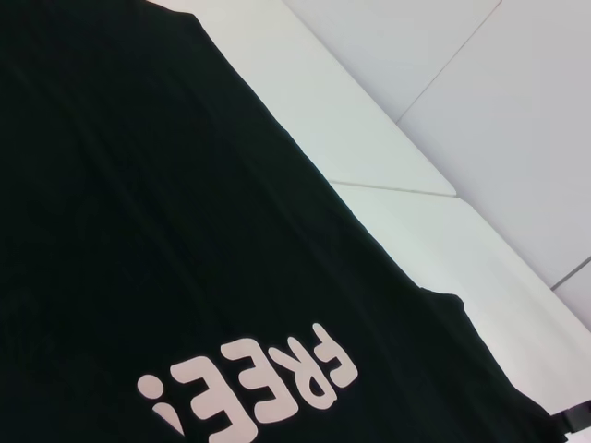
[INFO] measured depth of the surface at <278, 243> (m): 0.451
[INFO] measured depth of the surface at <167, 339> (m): 0.307
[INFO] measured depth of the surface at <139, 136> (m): 0.436
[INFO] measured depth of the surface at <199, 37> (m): 0.662
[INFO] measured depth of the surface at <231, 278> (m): 0.380
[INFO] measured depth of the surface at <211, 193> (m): 0.442
